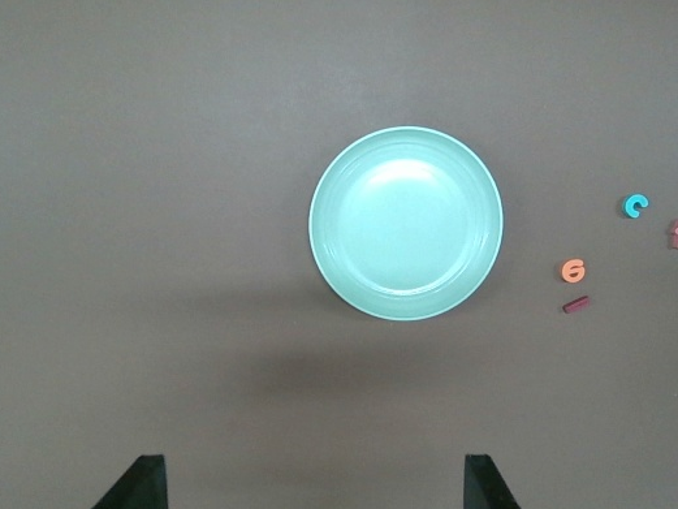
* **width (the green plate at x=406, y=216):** 20 cm
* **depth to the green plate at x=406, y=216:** 53 cm
